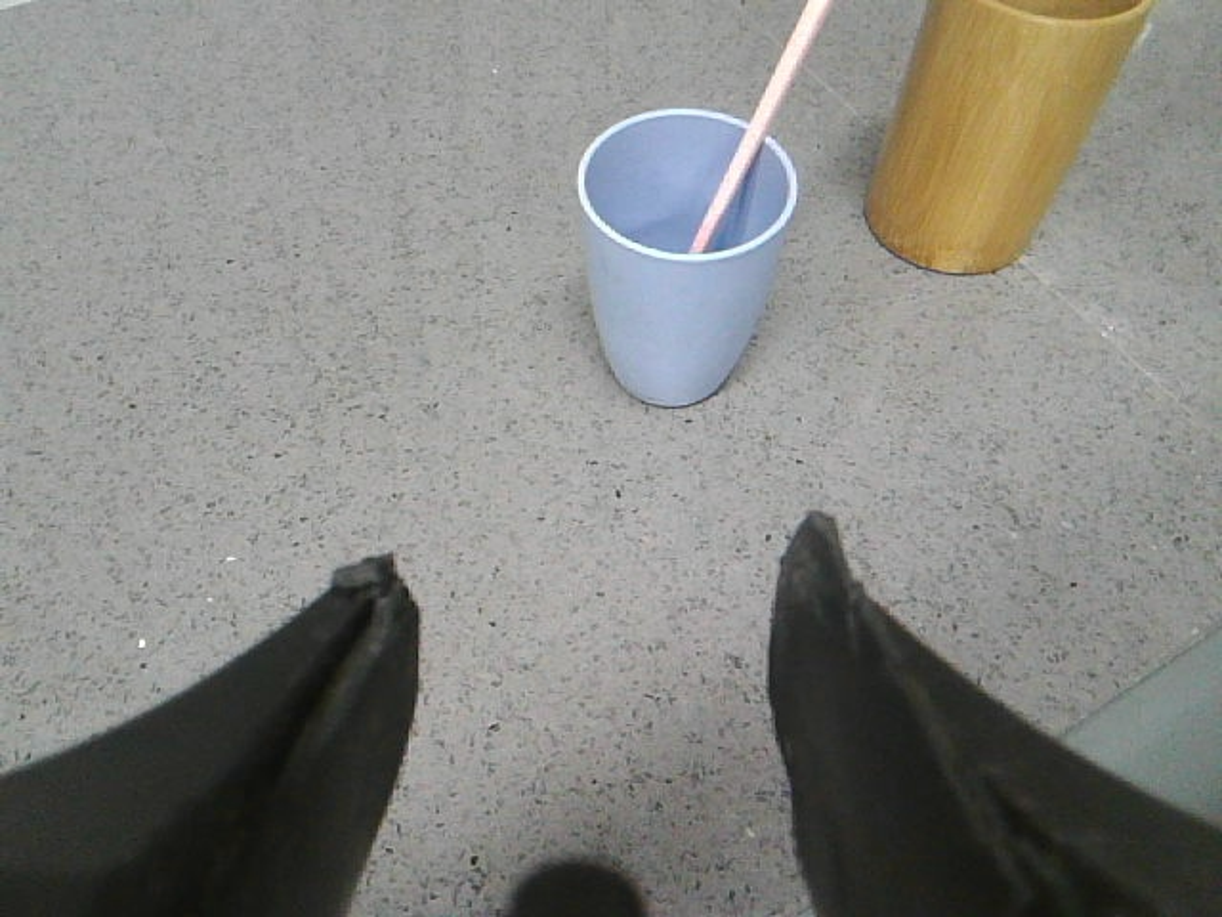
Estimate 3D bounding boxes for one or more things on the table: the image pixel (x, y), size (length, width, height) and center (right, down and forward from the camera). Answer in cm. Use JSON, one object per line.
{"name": "light blue cup", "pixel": [673, 323], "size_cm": [7.5, 7.5, 10.6], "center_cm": [2.7, -7.0, 37.2]}

